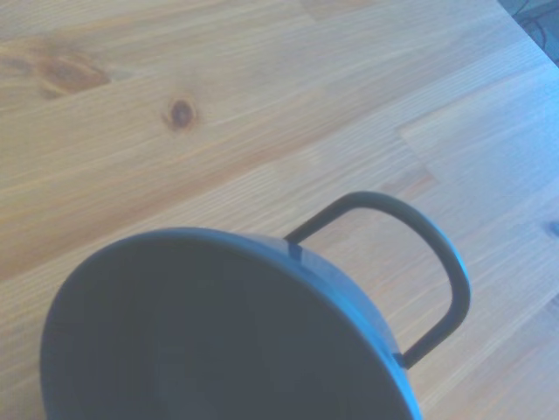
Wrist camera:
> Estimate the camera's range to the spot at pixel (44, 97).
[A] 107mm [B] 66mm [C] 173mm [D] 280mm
[D]
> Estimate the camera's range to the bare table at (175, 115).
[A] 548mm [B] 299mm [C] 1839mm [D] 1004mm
[B]
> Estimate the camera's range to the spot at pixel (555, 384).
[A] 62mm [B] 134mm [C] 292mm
[C]
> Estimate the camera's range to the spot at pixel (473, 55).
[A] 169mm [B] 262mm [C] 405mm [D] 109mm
[C]
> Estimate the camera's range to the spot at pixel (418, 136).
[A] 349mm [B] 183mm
[A]
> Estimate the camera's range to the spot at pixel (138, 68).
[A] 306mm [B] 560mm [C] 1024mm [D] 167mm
[A]
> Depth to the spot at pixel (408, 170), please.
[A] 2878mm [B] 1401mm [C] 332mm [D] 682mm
[C]
